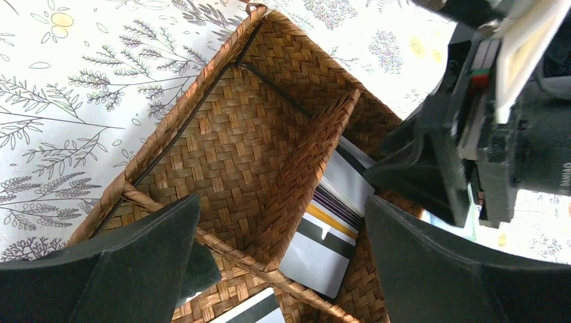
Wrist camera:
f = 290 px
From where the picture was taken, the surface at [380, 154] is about two hundred seventy-six millimetres away.
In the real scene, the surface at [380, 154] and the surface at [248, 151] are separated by one hundred twenty-six millimetres, point to point.
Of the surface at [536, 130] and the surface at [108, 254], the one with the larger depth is the surface at [536, 130].
